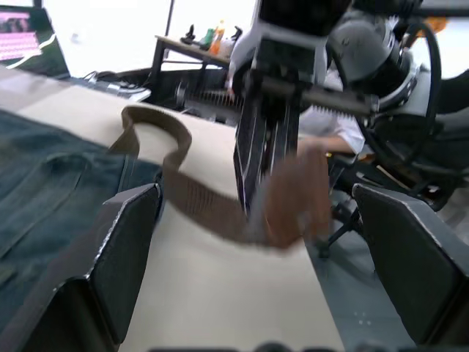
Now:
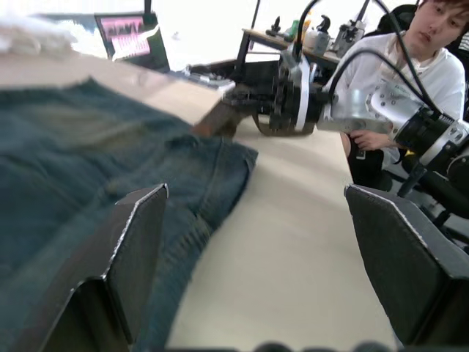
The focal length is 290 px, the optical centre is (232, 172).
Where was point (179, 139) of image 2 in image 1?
[65, 160]
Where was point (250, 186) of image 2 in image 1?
[165, 215]
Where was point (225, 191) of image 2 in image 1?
hidden
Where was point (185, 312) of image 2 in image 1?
out of view
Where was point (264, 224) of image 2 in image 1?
[186, 266]
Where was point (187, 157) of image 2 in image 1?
[75, 184]
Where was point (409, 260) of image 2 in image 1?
on the gripper
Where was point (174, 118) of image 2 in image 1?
[63, 132]
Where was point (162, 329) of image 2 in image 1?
out of view
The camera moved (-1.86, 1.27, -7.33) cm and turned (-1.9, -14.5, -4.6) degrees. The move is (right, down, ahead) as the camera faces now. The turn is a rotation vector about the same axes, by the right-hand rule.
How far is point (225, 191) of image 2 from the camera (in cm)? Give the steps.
Same point in image 1: hidden, so can't triangulate
Depth by eye ≈ 32.4 cm
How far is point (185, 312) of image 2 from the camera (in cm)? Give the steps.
Same point in image 1: out of view, so can't triangulate
Depth by eye ≈ 21.8 cm
